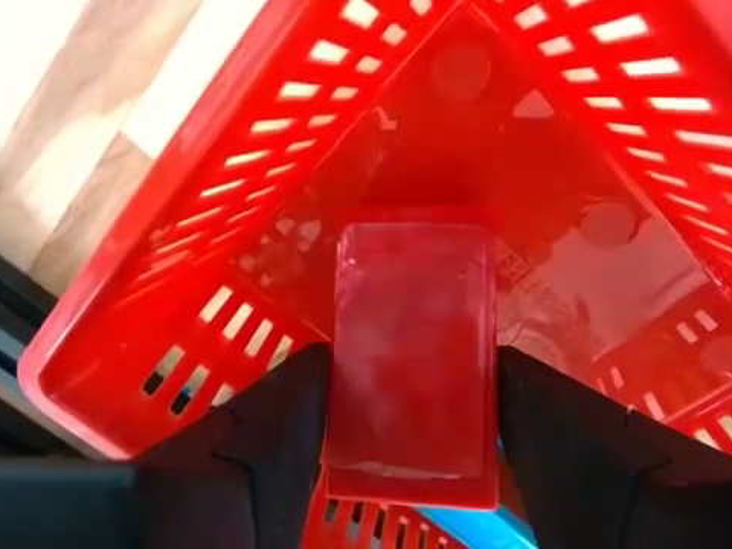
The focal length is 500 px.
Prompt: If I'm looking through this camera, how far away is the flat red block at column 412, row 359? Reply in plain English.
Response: From the lens, the flat red block at column 412, row 359 is about 96 mm away.

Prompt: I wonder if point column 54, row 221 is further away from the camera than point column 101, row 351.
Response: yes

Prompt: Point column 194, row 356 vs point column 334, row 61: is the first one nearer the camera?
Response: no

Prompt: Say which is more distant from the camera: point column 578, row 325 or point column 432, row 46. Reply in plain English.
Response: Between point column 578, row 325 and point column 432, row 46, the object deeper in the scene is point column 578, row 325.

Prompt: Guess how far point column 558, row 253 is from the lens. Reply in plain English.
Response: Point column 558, row 253 is at a depth of 123 mm.

